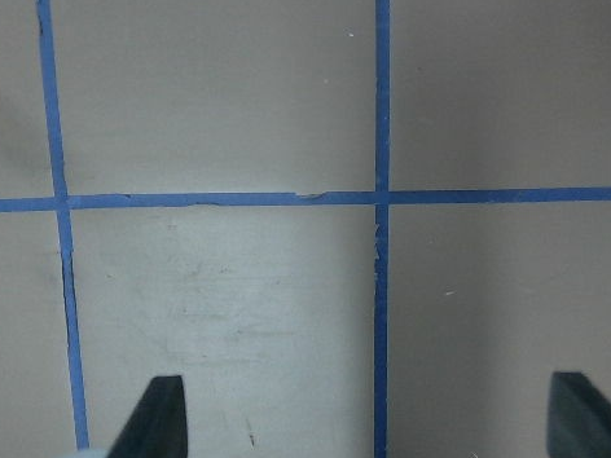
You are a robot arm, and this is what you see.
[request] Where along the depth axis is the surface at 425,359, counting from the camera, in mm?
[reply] Roughly 463 mm.
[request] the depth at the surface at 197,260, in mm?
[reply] Roughly 460 mm from the viewpoint.
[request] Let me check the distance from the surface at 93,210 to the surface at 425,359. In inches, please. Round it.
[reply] Around 11 in.
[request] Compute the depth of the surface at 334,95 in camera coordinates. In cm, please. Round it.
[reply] Roughly 43 cm from the viewpoint.
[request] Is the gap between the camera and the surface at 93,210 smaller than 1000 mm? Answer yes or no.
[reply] Yes.
